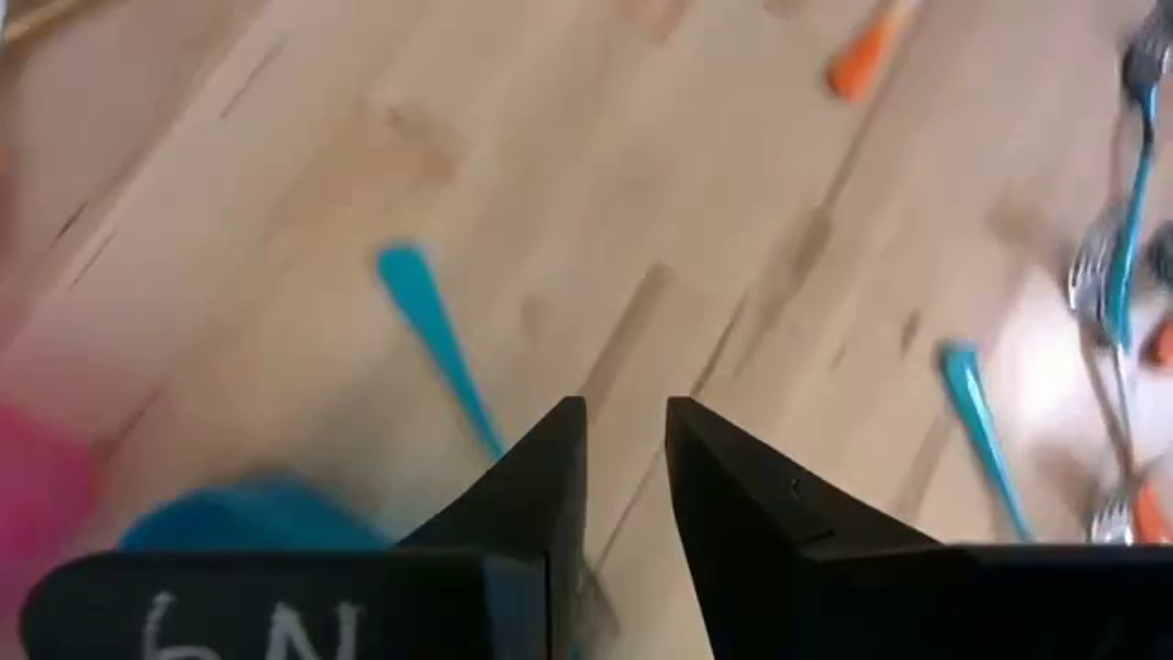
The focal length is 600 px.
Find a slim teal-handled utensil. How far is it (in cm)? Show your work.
Position in the image: (405, 274)
Endpoints: (392, 245), (472, 425)
Span in the image = sqrt((472 - 392)^2 + (425 - 245)^2) = 197 px
Real span ≈ 7.6 cm
Distance = focal length * real span / span in the image = 600 * 7.6 / 197 = 23.1 cm
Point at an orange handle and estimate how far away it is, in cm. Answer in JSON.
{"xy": [856, 63], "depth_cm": 28.1}
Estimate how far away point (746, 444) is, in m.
0.09
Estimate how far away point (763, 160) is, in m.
0.27
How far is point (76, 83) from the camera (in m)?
0.20
